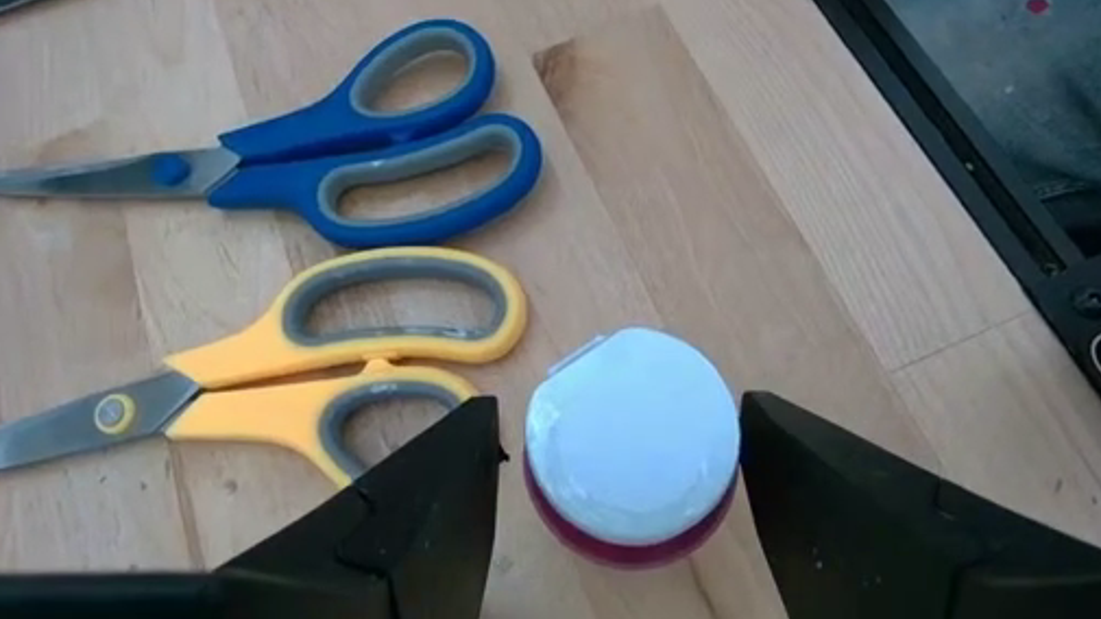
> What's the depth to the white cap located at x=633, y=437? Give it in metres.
roughly 0.08 metres
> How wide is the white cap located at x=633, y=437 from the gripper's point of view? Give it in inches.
roughly 1 inch
